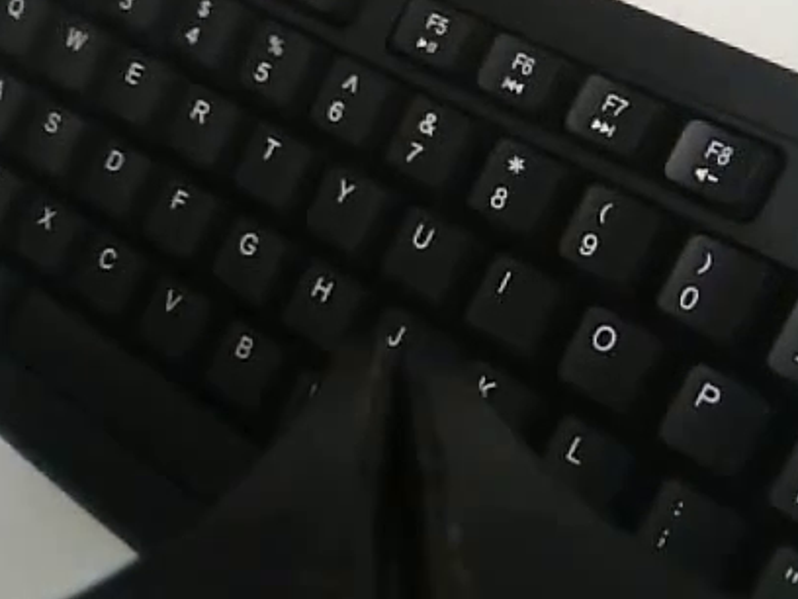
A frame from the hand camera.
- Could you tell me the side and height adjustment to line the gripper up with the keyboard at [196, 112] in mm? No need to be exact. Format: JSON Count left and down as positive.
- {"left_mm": 41, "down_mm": -16}
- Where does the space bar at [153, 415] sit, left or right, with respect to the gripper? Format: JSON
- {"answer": "left"}
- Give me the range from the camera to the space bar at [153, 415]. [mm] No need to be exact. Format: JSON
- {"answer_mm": 206}
